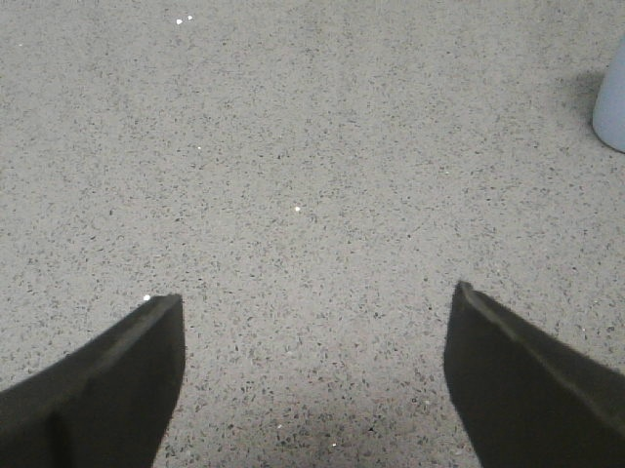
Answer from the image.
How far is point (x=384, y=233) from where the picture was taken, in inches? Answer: 12.9 in
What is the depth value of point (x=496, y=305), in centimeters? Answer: 10.0 cm
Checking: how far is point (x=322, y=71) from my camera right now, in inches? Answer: 16.6 in
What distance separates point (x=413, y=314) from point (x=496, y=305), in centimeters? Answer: 19.9 cm
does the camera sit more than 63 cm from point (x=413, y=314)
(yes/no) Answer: no
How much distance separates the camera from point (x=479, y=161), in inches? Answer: 14.2 in
